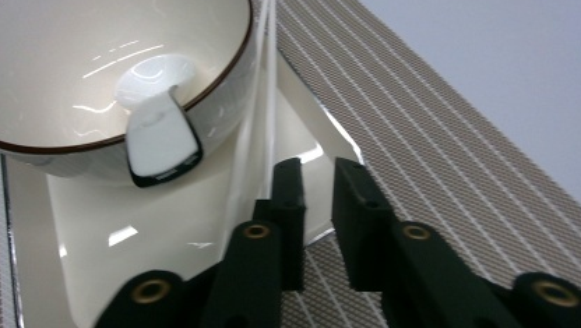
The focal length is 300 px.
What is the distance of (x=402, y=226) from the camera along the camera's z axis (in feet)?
0.238

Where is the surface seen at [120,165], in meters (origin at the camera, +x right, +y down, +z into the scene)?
(-0.056, 0.000, 0.100)

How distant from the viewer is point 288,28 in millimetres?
214

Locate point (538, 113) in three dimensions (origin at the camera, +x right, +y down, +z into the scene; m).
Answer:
(0.144, -0.029, 0.174)

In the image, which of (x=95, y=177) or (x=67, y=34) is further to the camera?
(x=67, y=34)

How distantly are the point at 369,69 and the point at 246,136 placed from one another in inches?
3.57

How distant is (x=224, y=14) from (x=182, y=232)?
0.341 feet

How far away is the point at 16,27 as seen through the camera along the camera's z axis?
0.433 ft

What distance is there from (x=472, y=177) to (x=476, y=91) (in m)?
0.062

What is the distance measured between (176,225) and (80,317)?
0.171 ft

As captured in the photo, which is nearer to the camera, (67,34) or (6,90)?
(6,90)

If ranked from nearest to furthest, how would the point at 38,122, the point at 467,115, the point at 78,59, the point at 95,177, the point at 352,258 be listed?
the point at 352,258 < the point at 95,177 < the point at 38,122 < the point at 78,59 < the point at 467,115

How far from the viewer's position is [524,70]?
19.0 cm

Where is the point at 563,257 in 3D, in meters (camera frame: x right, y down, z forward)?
(0.122, 0.042, 0.135)

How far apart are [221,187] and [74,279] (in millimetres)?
76

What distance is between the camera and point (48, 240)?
5.44 inches

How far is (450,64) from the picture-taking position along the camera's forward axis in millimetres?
194

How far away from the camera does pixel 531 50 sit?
0.649ft

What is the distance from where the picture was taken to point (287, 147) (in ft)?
0.539

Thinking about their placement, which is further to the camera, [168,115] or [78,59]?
[78,59]

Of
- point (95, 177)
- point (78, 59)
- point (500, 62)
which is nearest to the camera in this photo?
point (95, 177)

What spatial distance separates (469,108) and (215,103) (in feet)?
0.488

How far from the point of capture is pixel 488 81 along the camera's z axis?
0.186 metres
